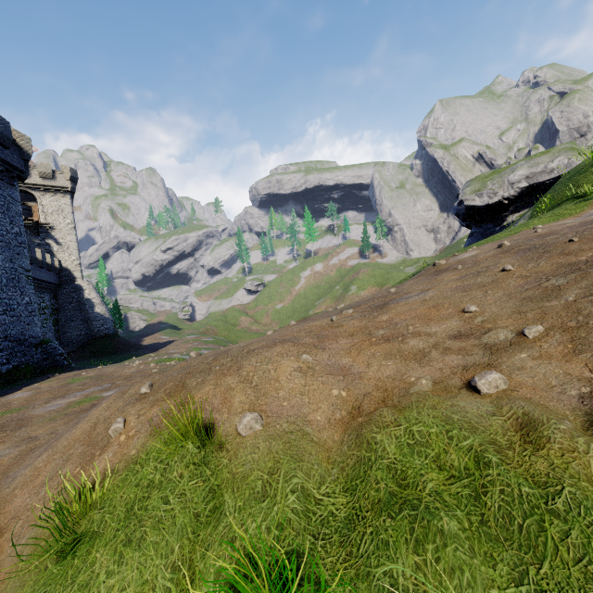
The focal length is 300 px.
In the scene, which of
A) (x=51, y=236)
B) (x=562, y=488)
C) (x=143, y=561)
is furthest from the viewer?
(x=51, y=236)

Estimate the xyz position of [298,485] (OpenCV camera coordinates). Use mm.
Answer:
(23, 1879, 2955)

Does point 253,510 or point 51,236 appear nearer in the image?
point 253,510

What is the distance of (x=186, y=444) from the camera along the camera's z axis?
355cm

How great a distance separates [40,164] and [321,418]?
5038 centimetres

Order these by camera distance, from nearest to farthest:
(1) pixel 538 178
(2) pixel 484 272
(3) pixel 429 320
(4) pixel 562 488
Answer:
(4) pixel 562 488 < (3) pixel 429 320 < (2) pixel 484 272 < (1) pixel 538 178

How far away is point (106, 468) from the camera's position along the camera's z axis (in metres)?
3.61

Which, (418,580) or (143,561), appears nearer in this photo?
(418,580)

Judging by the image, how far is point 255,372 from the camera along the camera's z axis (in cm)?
430

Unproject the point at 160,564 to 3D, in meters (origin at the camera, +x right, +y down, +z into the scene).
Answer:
(-1.24, 2.46, 2.72)

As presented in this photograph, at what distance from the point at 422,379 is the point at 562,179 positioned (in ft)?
67.1

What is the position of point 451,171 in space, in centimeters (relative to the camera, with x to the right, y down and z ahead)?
(4050, -3252, 7738)

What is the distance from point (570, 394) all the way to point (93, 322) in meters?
46.3

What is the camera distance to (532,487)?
2.11m

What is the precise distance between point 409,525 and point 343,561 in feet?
2.02

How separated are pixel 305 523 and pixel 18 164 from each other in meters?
29.7

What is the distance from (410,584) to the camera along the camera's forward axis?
6.72 feet

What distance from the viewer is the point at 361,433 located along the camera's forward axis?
3215 millimetres

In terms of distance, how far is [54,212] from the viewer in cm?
3878

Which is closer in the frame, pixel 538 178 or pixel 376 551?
pixel 376 551

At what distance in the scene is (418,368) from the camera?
13.2ft

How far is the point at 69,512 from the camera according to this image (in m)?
3.27

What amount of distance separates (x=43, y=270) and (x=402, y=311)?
133ft
